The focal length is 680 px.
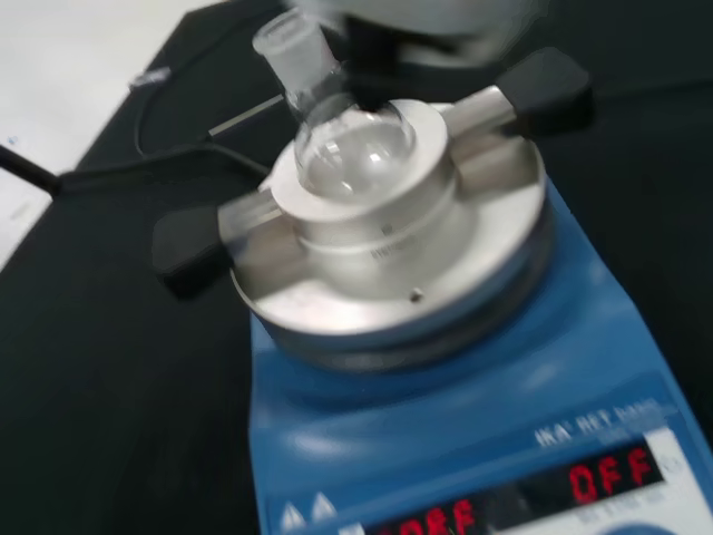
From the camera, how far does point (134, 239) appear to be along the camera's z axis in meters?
0.52

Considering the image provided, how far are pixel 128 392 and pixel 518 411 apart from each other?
24.2 centimetres

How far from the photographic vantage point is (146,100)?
2.233 feet

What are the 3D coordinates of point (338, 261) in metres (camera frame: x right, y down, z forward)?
(-0.009, -0.003, 0.277)

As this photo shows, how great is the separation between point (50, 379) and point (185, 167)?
205mm

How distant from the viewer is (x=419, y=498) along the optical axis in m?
0.25

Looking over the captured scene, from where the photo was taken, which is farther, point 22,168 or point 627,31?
point 22,168

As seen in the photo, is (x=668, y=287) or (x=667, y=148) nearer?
(x=668, y=287)

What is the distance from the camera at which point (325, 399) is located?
0.30 m

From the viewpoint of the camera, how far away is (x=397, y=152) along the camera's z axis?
0.868 feet

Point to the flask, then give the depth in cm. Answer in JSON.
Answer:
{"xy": [353, 145], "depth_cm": 26.7}

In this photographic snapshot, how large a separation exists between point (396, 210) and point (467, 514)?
11.4 centimetres

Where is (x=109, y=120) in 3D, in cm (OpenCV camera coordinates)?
(-24.7, -14.6, 67.7)

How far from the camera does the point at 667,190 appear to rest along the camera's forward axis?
36.6 centimetres

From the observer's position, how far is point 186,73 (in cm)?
69.3

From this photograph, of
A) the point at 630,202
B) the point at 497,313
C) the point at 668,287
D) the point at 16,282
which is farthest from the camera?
the point at 16,282

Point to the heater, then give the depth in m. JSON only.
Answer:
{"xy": [469, 414], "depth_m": 0.270}

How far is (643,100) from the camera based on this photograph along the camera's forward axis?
1.384 feet

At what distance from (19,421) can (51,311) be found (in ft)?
0.31
